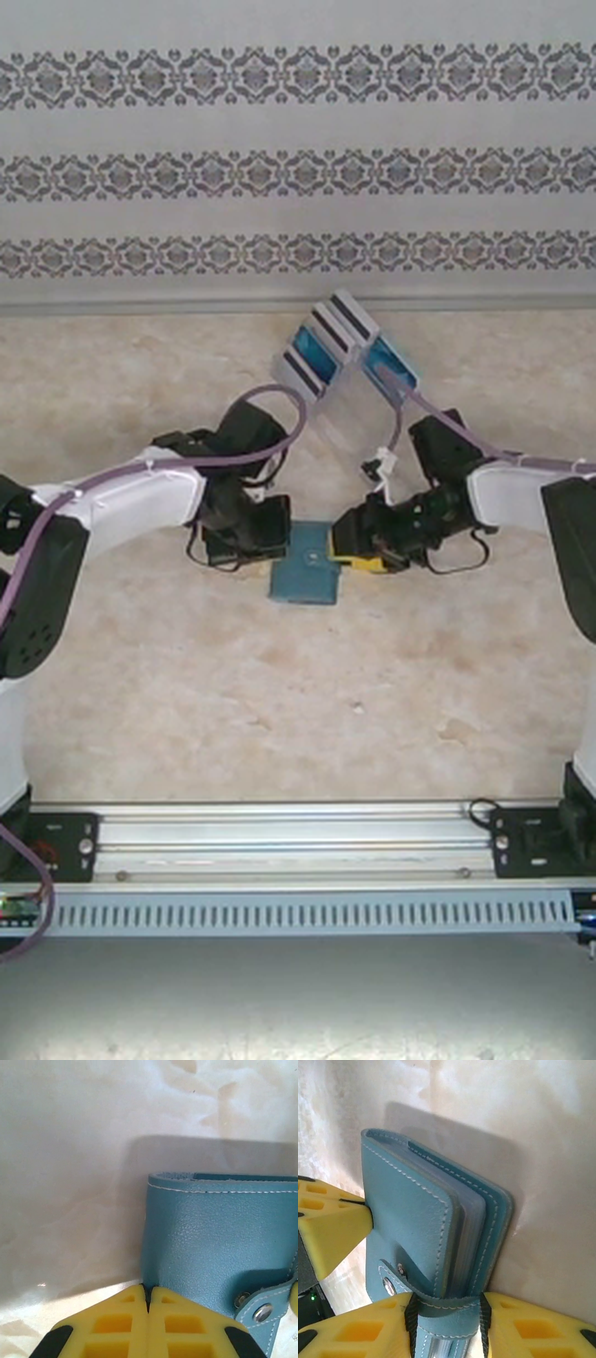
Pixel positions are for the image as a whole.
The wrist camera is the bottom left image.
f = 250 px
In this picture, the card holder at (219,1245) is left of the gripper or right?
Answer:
right
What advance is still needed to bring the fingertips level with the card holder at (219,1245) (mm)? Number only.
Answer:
7
